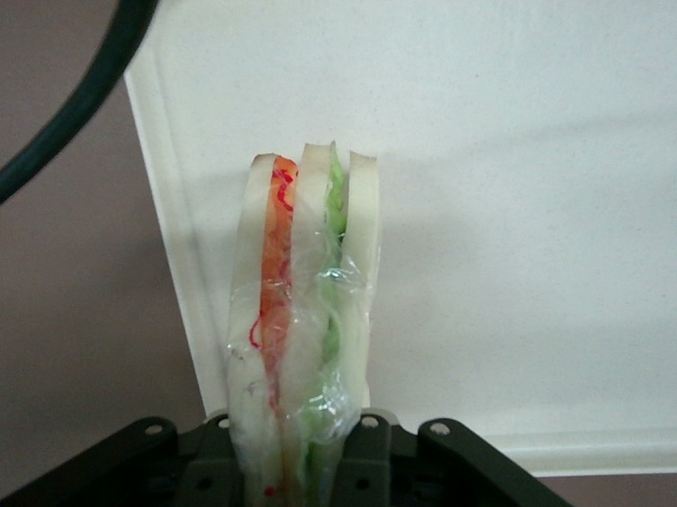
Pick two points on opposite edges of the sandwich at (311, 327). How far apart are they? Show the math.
Actual span ≈ 3.6 cm
Edge pixels: (230, 319), (368, 333)
Span in pixels = √((368 − 230)² + (333 − 319)²) = 139 px
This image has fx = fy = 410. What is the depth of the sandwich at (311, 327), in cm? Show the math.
Distance = focal length × actual span / span in pixels = 410 × 3.6 / 139 = 10.6 cm
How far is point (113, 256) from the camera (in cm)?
22.5
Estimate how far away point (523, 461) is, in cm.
23.0
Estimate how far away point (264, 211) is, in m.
0.119
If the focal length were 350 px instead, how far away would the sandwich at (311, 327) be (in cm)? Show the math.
Distance = focal length × actual span / span in pixels = 350 × 3.6 / 139 = 9.1 cm
